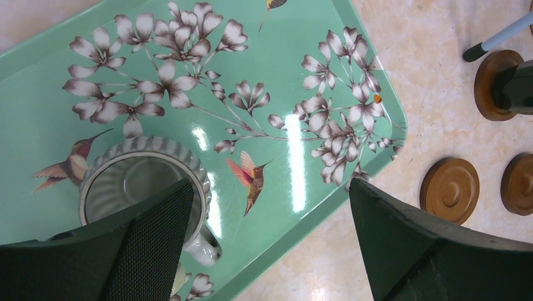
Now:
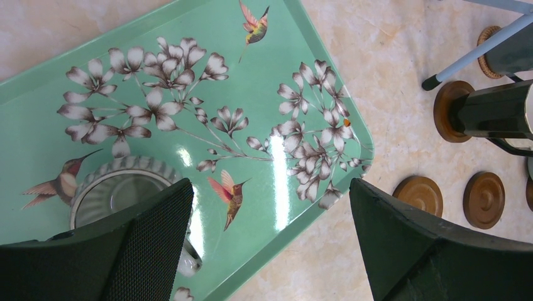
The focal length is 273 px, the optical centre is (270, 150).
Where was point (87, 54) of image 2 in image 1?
[92, 22]
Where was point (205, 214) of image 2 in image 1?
[224, 199]
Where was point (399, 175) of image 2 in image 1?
[432, 157]
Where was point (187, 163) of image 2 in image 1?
[204, 144]
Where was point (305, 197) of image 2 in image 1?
[331, 180]
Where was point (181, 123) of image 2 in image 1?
[196, 100]
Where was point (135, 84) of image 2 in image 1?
[145, 57]
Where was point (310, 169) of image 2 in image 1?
[336, 150]
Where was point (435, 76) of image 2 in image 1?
[480, 45]
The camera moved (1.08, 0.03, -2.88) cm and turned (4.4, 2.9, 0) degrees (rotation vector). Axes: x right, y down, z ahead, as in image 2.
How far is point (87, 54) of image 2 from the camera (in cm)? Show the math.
Same point in image 1: (92, 22)
Lens distortion: small
Without the rotation = (92, 22) rotated by (-4.4, -2.9, 0) degrees = (78, 43)
Shift in y = 43 - 54 = -11 px
Pixels from centre = 43 - 150 = -107 px
Depth = (focal length * move down - pixels from centre * move ahead) / shift = (273 * 0.03 - (-107) * (-2.88)) / (-11) = (8.19 - 308.16) / (-11) = -299.97 / (-11) = 27.3 cm
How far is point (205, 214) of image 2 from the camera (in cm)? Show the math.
Same point in image 1: (224, 199)
Lens distortion: small
Without the rotation = (224, 199) rotated by (-4.4, -2.9, 0) degrees = (209, 222)
Shift in y = 222 - 214 = 8 px, too small to triangulate
Depth: about 31.7 cm
